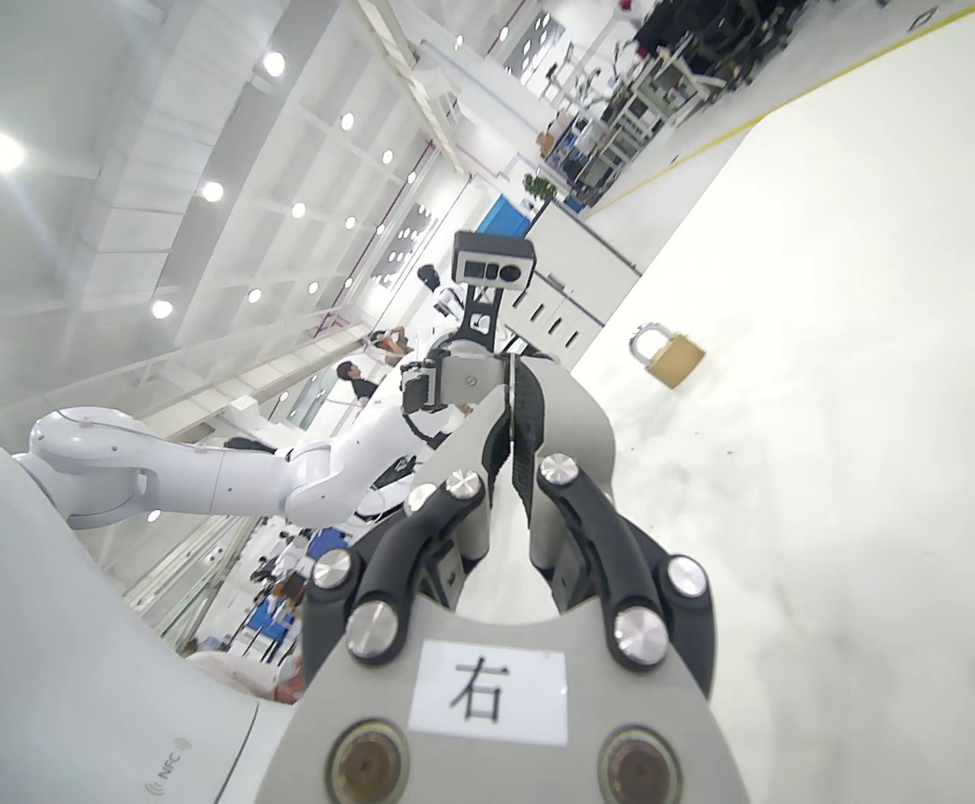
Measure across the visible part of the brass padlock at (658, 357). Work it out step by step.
Actual span ≈ 4.3 cm
Opposite edges: (647, 372), (678, 333)
Apparent span = sqrt((678 - 647)^2 + (372 - 333)^2) = 50 px
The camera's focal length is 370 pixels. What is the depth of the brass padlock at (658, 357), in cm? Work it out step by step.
Depth = focal length * actual span / apparent span = 370 * 4.3 / 50 = 31.8 cm
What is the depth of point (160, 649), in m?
0.293
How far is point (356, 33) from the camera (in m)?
3.495
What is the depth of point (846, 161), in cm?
28.5
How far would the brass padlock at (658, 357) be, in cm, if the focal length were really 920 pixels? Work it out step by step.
Depth = focal length * actual span / apparent span = 920 * 4.3 / 50 = 79.1 cm
